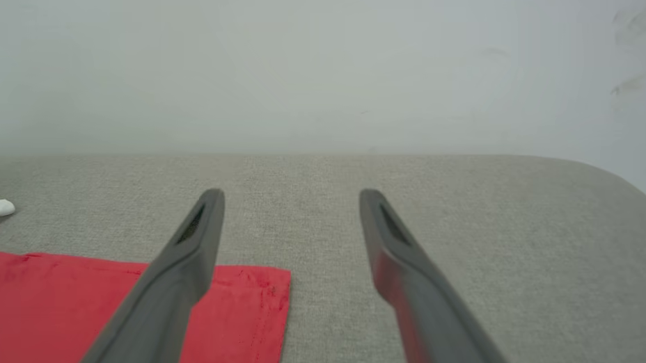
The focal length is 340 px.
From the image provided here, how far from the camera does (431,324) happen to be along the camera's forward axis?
68 mm

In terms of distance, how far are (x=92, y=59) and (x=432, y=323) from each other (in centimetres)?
59.7

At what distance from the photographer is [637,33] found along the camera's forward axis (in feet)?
1.517

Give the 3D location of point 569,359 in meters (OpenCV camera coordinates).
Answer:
(0.144, 0.104, 0.208)

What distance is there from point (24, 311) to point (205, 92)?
0.382 metres

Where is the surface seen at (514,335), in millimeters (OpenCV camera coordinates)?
(117, 94, 217)

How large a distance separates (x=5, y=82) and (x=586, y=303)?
2.603 ft

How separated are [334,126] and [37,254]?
41.4 cm

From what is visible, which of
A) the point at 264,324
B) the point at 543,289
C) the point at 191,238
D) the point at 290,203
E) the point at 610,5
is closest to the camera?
the point at 191,238

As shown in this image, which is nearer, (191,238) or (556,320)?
(191,238)

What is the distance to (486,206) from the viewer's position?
0.318 meters

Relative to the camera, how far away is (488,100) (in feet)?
1.700

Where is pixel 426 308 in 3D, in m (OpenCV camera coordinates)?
(0.021, 0.026, 0.071)

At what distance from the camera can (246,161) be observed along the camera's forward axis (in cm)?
38.6

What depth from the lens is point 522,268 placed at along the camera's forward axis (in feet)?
0.855

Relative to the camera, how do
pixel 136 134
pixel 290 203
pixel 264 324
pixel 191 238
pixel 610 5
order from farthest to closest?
1. pixel 136 134
2. pixel 610 5
3. pixel 290 203
4. pixel 264 324
5. pixel 191 238

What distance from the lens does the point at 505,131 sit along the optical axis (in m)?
0.547

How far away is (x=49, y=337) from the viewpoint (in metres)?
0.196

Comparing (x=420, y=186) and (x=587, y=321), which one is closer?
(x=587, y=321)

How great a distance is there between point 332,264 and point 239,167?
0.565ft

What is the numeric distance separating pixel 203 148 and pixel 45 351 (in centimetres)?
41.8

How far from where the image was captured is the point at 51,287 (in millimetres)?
224
